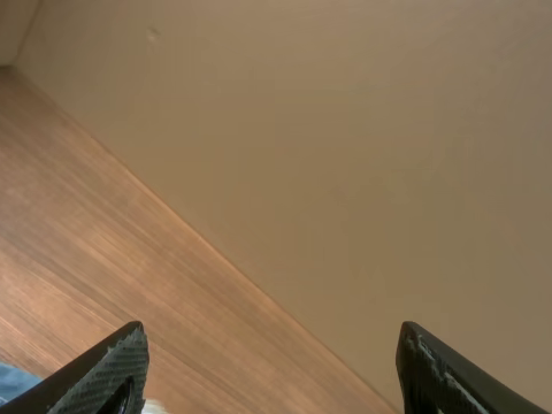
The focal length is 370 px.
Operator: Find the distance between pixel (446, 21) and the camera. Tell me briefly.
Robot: Pixel (446, 21) sits 459 mm from the camera.
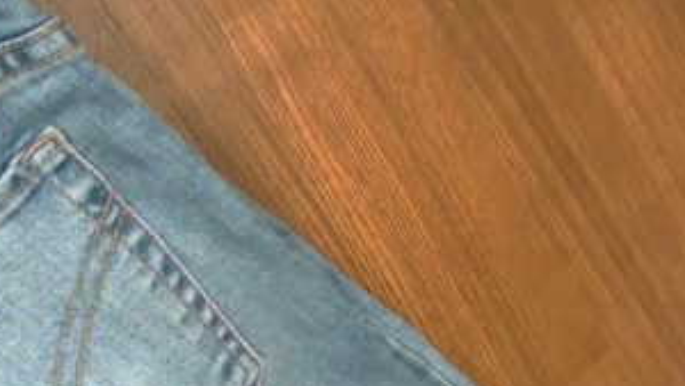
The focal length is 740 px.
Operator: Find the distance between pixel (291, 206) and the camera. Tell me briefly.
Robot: Pixel (291, 206) sits 312 mm from the camera.
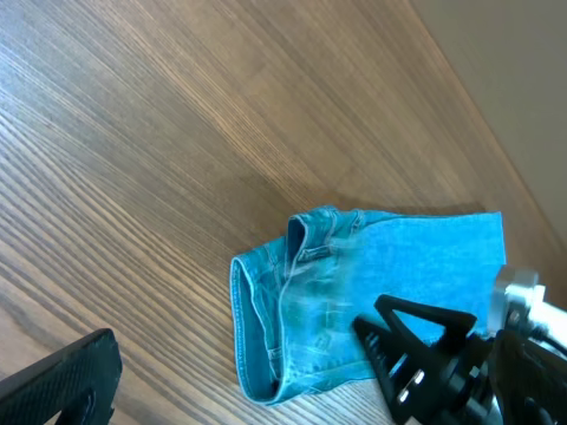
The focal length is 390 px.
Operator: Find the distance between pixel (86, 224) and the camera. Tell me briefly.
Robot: Pixel (86, 224) sits 337 mm from the camera.
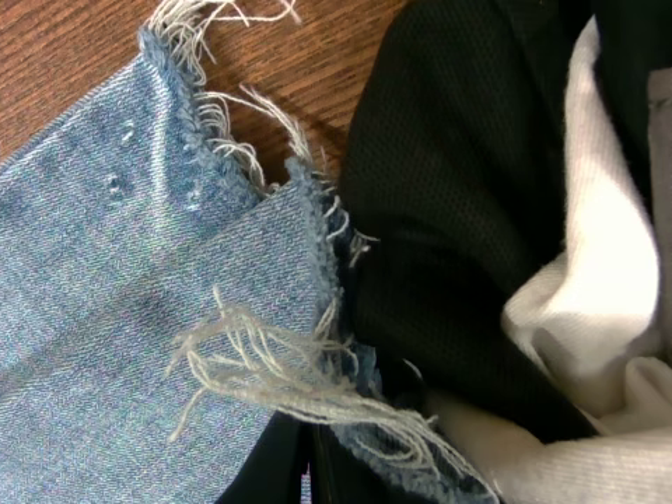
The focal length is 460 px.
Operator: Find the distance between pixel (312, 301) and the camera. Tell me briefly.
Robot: Pixel (312, 301) sits 94 mm from the camera.
